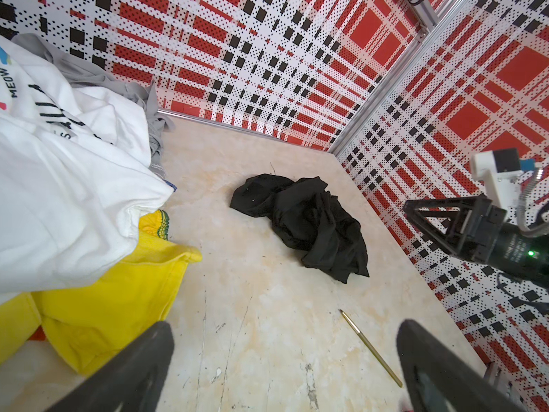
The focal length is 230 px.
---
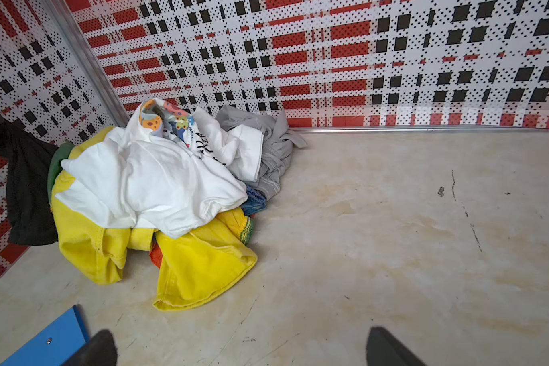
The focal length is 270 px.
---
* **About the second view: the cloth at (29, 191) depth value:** 14.9 inches
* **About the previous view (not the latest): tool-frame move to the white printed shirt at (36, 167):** left 7.4 inches, up 1.1 inches, forward 4.5 inches
